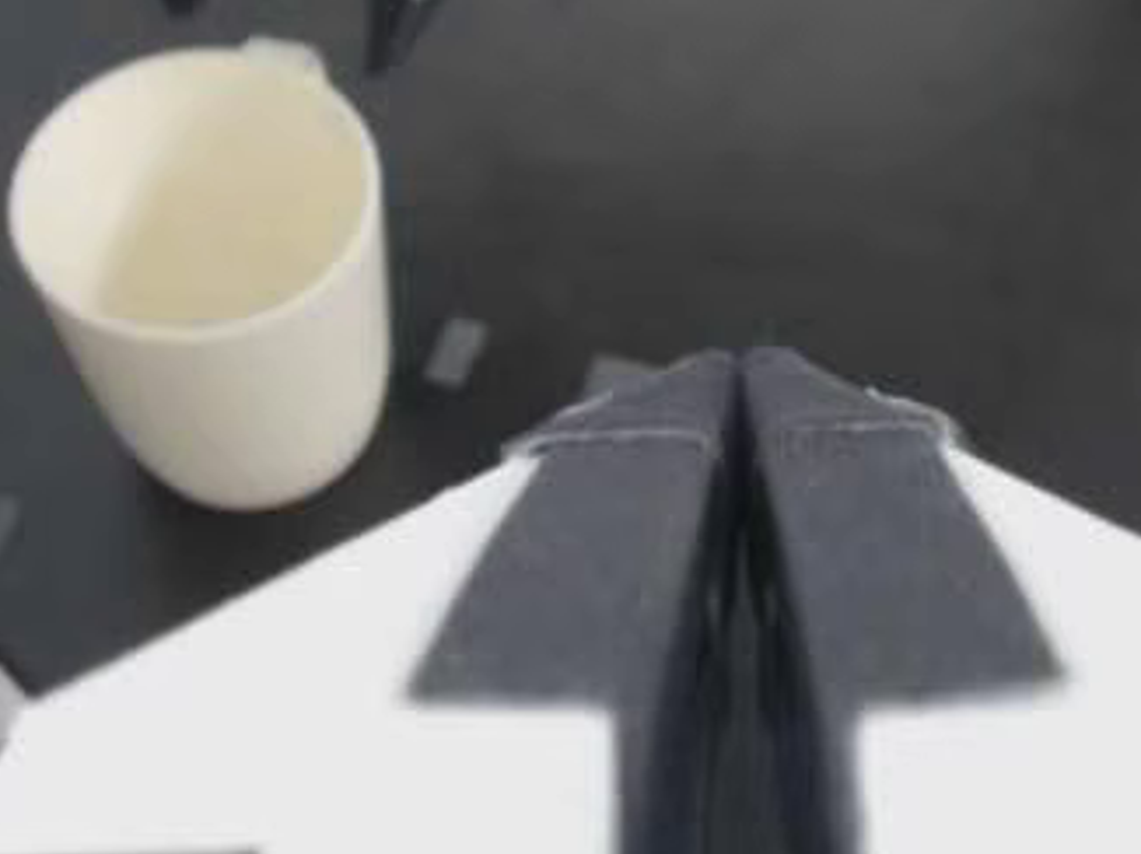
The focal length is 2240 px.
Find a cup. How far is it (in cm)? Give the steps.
Location: (201, 194)
Edge pixels: (124, 69), (342, 472)
Span in pixels = sqrt((342 - 124)**2 + (472 - 69)**2) = 458 px
Actual span ~ 10.2 cm
Depth = focal length * actual span / span in pixels = 2240 * 10.2 / 458 = 49.9 cm
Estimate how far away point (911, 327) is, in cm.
53.9
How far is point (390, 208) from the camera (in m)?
0.555
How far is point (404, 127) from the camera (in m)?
0.569
